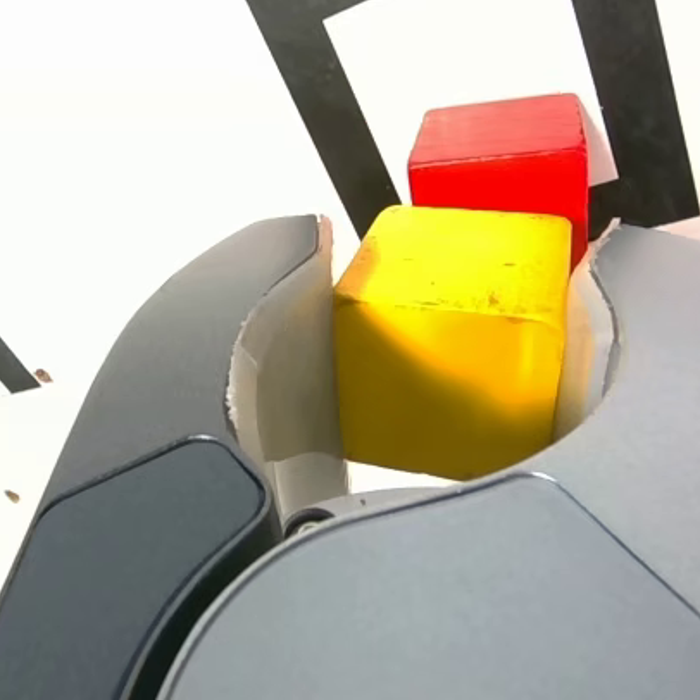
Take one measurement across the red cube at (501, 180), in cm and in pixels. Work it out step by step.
True size ≈ 3.9 cm
Endpoints: (409, 180), (587, 180)
Size in pixels = 587 - 409 = 178 px
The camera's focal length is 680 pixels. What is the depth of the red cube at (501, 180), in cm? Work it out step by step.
Distance from the camera = focal length * true size / size in pixels = 680 * 3.9 / 178 = 14.9 cm
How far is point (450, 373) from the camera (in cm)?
10.9
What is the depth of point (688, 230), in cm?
18.9
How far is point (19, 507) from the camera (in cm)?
35.9
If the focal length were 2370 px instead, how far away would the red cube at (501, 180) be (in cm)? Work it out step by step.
Distance from the camera = focal length * true size / size in pixels = 2370 * 3.9 / 178 = 51.9 cm
